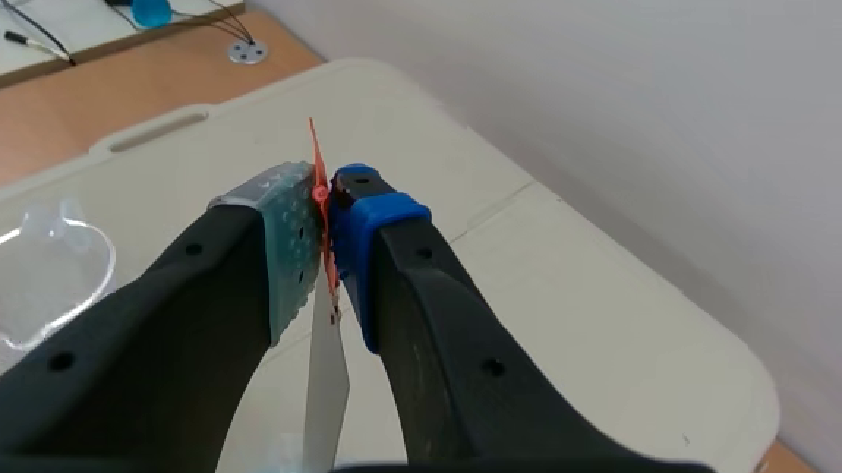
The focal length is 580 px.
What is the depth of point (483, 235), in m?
0.520
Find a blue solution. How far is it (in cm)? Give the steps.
Position in the image: (150, 3)
Edge pixels: (132, 2), (167, 0)
Apparent size = √((167 - 132)² + (2 - 0)²) = 35 px
True size ≈ 6.1 cm
Distance = focal length · true size / apparent size = 580 · 6.1 / 35 = 101.1 cm
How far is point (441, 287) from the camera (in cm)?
8.1
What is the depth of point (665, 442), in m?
0.403
